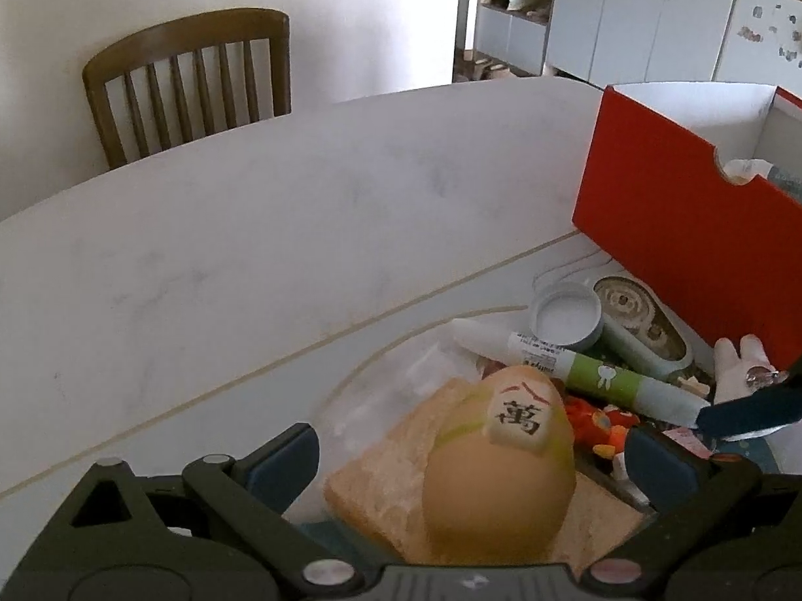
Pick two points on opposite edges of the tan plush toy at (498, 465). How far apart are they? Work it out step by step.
Real size ~ 4.6 cm
Edges: (427, 465), (573, 465)
Apparent size = 573 - 427 = 146 px
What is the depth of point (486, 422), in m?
0.146
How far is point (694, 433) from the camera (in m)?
0.221
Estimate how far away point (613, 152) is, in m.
0.298
